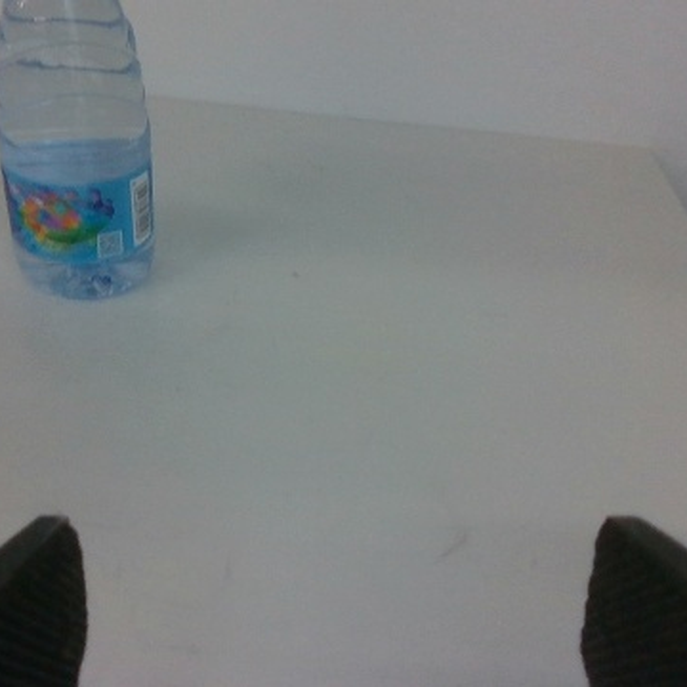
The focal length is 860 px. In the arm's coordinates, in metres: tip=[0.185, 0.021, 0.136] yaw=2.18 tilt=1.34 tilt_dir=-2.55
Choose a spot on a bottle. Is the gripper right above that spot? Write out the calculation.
Bottle: pixel (73, 130)
Going straight down, the gripper lands: below the image
Gap right in the image ≈ -0.096 m
Gap up in the image ≈ 0.266 m
Image right, in the arm's axes = (cos(yaw), sin(yaw)) = (cos(2.18), sin(2.18)) = (-0.572, 0.820)
Image up, in the arm's axes = (-sin(yaw), cos(yaw)) = (-0.820, -0.572)
Move = gap right × image right + gap up × image up = -0.096 × (-0.572, 0.820) + 0.266 × (-0.820, -0.572) = (-0.163, -0.231) m
Target = tip + move = (0.185, 0.021) + (-0.163, -0.231) = (0.022, -0.210) m
Distance to move = √((-0.163)² + (-0.231)²) = 0.283 m
Lined up (within 0.02 m)? 0.283 ≥ 0.02, so no
